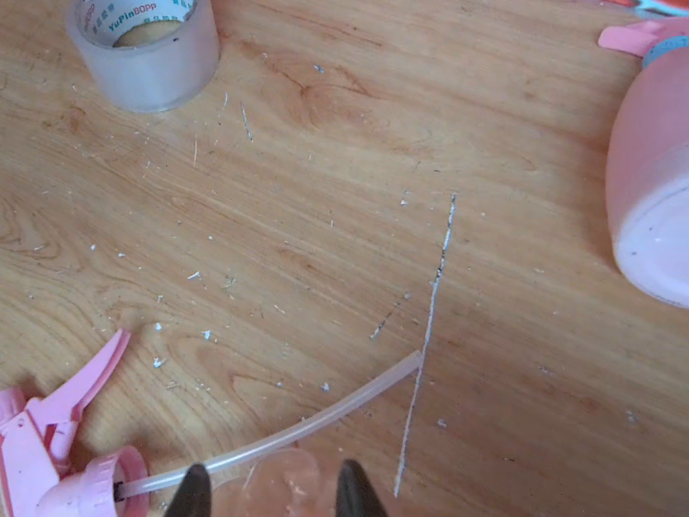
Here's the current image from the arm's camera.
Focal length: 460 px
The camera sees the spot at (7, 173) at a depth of 26.9 cm.
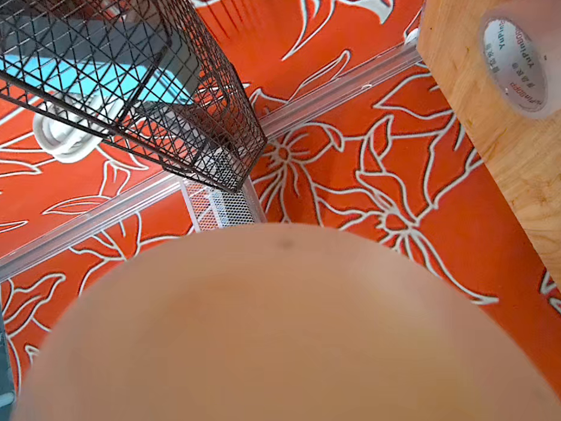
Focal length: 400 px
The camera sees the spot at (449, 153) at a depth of 68.5 cm.
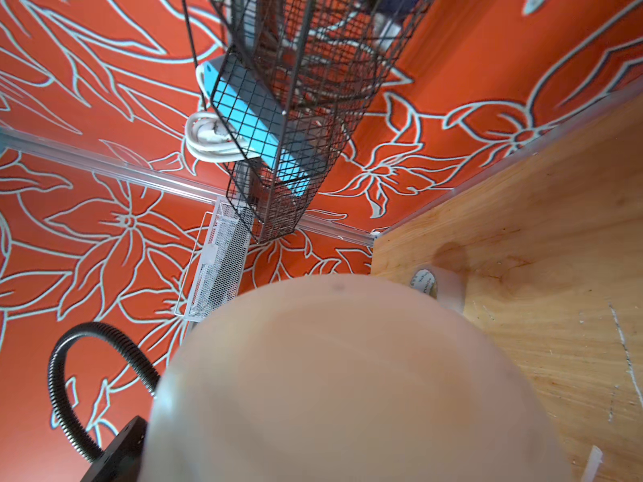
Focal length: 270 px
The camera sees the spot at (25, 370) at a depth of 57.5 cm.
